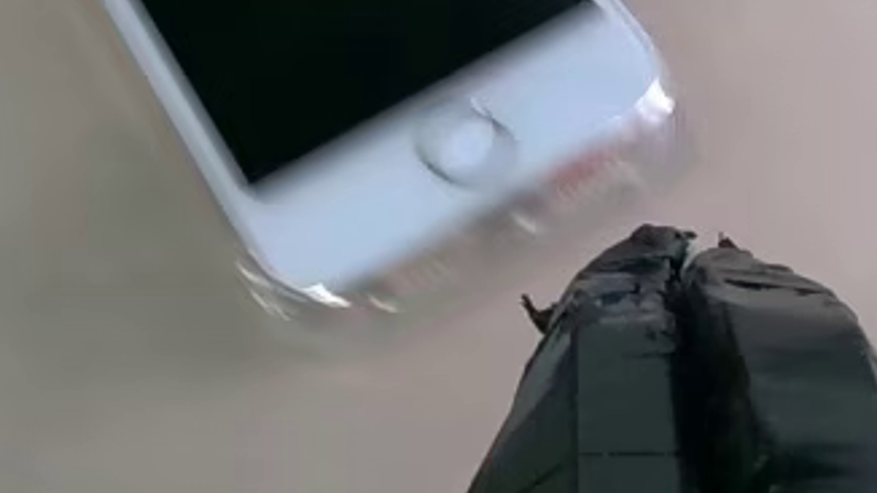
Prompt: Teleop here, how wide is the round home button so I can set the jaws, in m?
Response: 0.012 m

